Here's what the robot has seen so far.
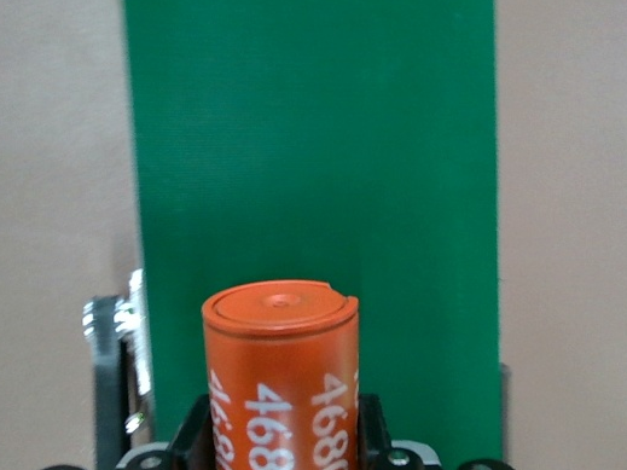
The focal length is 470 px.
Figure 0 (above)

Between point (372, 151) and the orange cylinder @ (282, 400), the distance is 10.6 cm.
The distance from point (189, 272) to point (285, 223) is 4.1 cm.
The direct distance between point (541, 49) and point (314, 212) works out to 19.8 cm.
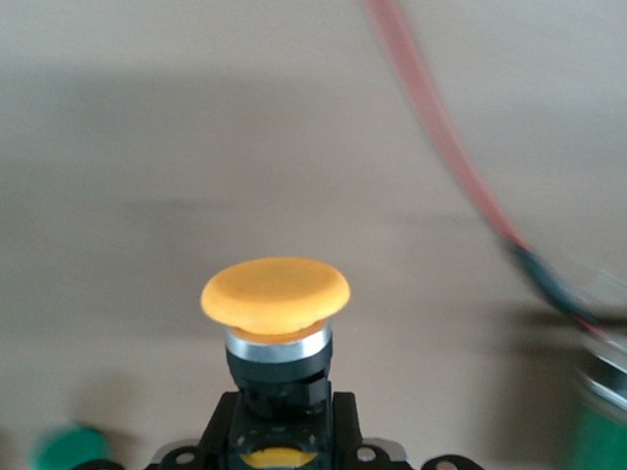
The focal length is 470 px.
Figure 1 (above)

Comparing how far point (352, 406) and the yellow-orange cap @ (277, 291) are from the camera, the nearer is the yellow-orange cap @ (277, 291).
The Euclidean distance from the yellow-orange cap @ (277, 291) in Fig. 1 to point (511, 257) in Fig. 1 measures 17.4 cm.
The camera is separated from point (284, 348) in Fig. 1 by 10.9 cm.
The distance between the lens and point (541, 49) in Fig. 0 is 28.2 cm.
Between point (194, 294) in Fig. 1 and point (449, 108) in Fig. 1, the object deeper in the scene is point (194, 294) in Fig. 1.
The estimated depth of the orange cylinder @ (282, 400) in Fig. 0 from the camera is 12.3 cm.
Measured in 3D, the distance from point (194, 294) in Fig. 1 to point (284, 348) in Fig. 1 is 16.4 cm.
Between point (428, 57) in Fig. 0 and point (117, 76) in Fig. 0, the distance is 15.0 cm.
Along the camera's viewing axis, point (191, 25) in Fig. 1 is 21.3 cm out.
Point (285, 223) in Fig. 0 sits 18.3 cm from the camera.
